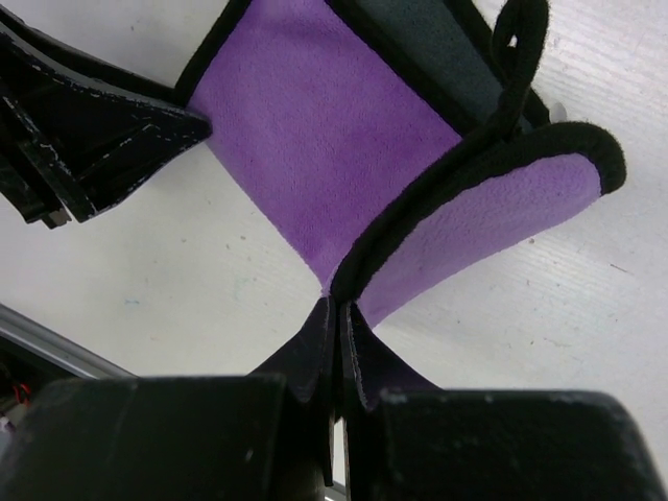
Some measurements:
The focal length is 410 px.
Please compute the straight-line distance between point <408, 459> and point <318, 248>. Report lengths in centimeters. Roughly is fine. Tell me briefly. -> About 23 centimetres.
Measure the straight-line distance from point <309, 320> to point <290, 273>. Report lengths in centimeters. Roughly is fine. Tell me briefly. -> Estimated: 17 centimetres.
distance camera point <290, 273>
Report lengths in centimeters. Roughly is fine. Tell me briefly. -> It's about 29 centimetres away.
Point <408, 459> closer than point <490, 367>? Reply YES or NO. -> YES
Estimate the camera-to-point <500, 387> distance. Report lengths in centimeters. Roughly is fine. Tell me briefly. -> The camera is 3 centimetres from point <500, 387>.
